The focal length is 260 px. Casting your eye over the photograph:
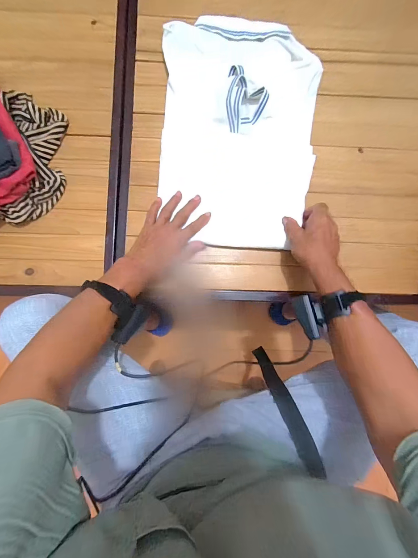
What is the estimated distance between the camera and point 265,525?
241 millimetres

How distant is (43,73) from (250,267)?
1.921 feet

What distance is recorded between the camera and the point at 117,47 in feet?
1.724

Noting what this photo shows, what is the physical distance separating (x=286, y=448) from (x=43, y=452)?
357mm

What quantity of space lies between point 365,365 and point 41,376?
1.278 ft

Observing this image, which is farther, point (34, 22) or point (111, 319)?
point (34, 22)

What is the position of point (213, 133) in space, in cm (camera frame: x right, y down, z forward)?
(0.9, -28.2, 50.1)

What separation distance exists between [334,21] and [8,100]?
2.397 ft

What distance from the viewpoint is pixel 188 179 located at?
1.645 ft

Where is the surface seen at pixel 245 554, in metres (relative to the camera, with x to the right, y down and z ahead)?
(0.030, 0.227, 0.213)

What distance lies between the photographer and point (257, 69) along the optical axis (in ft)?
1.684

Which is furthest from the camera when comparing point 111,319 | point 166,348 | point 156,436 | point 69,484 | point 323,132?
point 166,348

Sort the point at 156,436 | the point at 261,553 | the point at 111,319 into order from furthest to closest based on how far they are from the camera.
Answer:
the point at 156,436
the point at 111,319
the point at 261,553

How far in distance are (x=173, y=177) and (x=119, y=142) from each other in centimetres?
13.1

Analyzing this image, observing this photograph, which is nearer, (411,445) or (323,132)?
(411,445)

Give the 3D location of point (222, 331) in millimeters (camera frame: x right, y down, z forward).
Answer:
(45, 179, 878)

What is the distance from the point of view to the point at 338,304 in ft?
1.205

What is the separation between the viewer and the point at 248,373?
857 mm

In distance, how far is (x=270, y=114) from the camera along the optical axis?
514 millimetres

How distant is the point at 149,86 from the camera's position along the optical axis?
20.74 inches

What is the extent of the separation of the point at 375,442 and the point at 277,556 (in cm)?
18.2

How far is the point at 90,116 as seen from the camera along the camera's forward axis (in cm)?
51.1

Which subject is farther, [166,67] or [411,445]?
[166,67]
